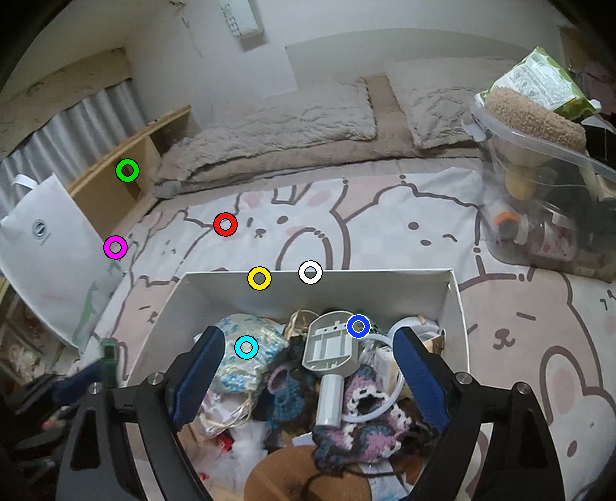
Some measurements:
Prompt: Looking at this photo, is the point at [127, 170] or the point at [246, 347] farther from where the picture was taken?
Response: The point at [127, 170]

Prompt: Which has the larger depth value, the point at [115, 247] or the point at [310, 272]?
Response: The point at [115, 247]

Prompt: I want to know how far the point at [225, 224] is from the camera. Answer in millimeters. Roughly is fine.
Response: 544 mm

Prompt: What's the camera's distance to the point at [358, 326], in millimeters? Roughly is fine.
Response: 227 mm

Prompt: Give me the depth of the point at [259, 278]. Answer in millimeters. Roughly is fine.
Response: 245 mm

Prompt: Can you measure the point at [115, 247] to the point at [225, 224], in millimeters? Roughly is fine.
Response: 504 mm

